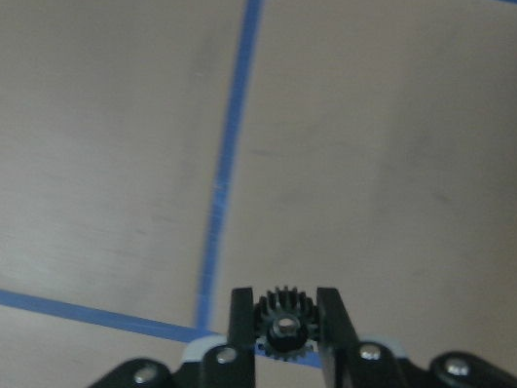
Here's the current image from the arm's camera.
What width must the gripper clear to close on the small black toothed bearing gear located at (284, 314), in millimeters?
18 millimeters.
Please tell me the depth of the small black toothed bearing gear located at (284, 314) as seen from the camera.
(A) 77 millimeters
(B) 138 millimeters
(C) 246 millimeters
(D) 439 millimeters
(B) 138 millimeters
